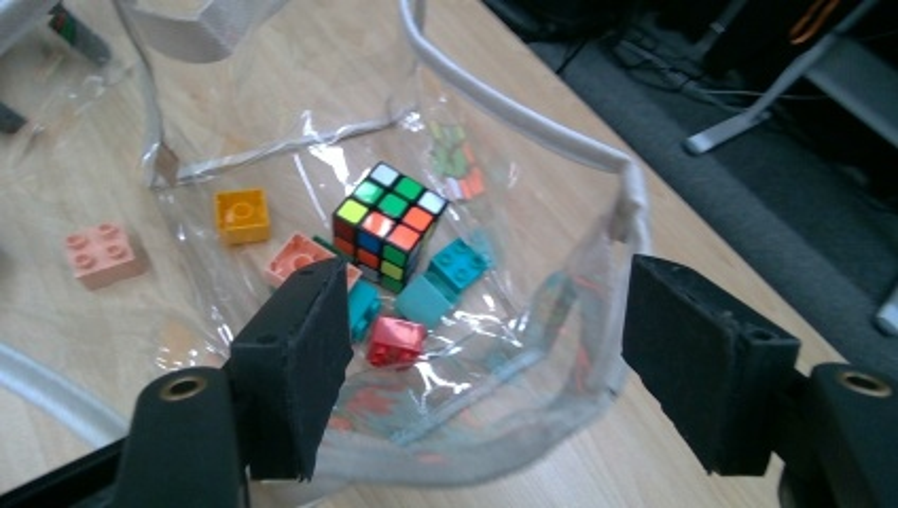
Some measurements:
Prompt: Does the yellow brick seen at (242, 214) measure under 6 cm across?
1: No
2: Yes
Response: 2

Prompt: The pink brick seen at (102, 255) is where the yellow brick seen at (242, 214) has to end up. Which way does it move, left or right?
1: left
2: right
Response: 1

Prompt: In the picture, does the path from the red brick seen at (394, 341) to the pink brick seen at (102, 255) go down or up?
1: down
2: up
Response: 2

